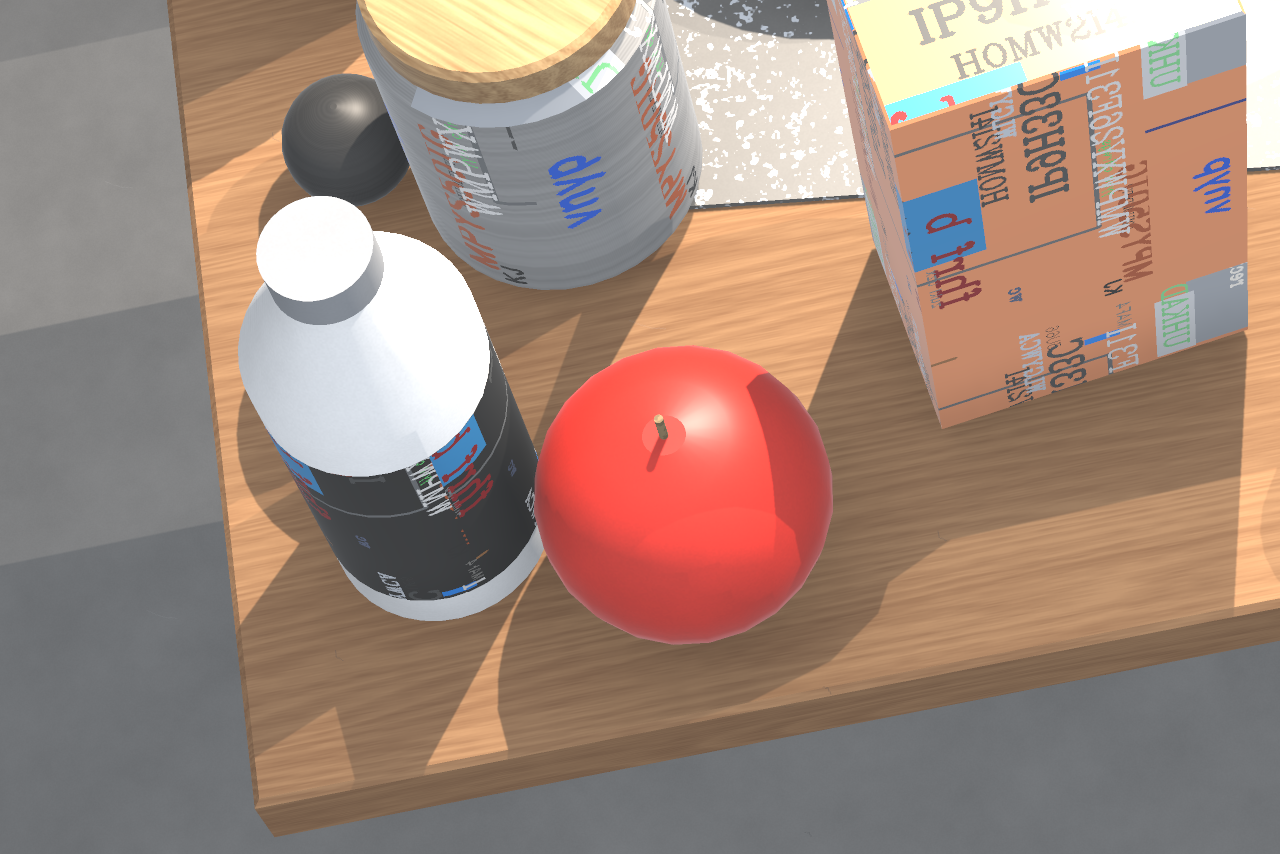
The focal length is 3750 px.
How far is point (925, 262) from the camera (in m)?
0.98
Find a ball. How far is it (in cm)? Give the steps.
Location: (343, 141)
Opposite edges: (314, 82), (363, 204)
Span in pixels = √((363 − 314)² + (204 − 82)²) = 131 px
Physical span ≈ 3.9 cm
Depth = focal length × physical span ÷ span in pixels = 3750 × 3.9 ÷ 131 = 111.6 cm
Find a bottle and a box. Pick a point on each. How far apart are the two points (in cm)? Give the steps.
Bottle: pixel (390, 412), depth ≈ 96.4 cm
Box: pixel (1050, 183), depth ≈ 96.4 cm
Gap in the image plane ≈ 18.0 cm
Depth gap = 96.4 − 96.4 = 0.0 cm
Total distance = √(gap in the image plane² + depth gap²) = √(18.0² + 0.0²) = 18.0 cm
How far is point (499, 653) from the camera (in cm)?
106.4
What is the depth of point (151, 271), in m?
1.97
